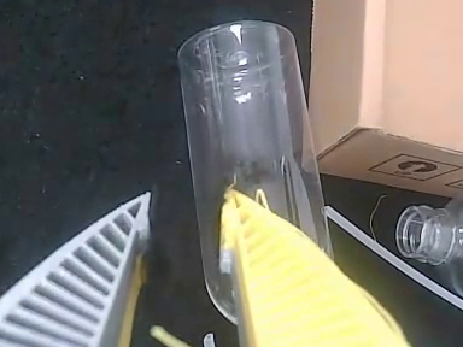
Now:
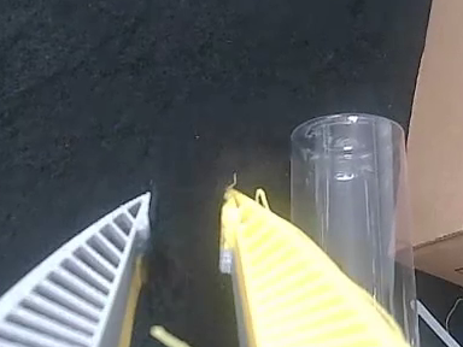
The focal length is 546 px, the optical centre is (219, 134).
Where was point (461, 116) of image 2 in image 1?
[352, 9]
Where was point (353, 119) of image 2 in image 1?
[237, 29]
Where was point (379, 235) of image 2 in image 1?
[279, 148]
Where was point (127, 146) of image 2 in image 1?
[4, 101]
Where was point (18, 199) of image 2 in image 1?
out of view
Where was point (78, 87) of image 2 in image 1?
out of view
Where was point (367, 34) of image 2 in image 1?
out of view
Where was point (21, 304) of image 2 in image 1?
on the gripper
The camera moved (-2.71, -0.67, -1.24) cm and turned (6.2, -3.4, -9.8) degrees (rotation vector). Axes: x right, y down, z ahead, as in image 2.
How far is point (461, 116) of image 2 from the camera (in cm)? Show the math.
Same point in image 1: (352, 9)
Lens distortion: small
Without the rotation = (352, 9) rotated by (-6.2, 3.4, 9.8) degrees = (399, 95)
Disparity in x = 399 - 461 = -62 px
Pixels from centre = 399 - 219 = 180 px
Depth = (focal length * move right - pixels from centre * move ahead) / disparity = (546 * (-2.71) - 180 * (-1.24)) / (-62) = (-1479.66 - (-223.2)) / (-62) = -1256.46 / (-62) = 20.3 cm
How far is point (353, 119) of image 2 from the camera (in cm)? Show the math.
Same point in image 1: (237, 29)
Lens distortion: small
Without the rotation = (237, 29) rotated by (-6.2, 3.4, 9.8) degrees = (281, 96)
Disparity in x = 281 - 353 = -72 px
Pixels from centre = 281 - 219 = 62 px
Depth = (focal length * move right - pixels from centre * move ahead) / disparity = (546 * (-2.71) - 62 * (-1.24)) / (-72) = (-1479.66 - (-76.88)) / (-72) = -1402.78 / (-72) = 19.5 cm
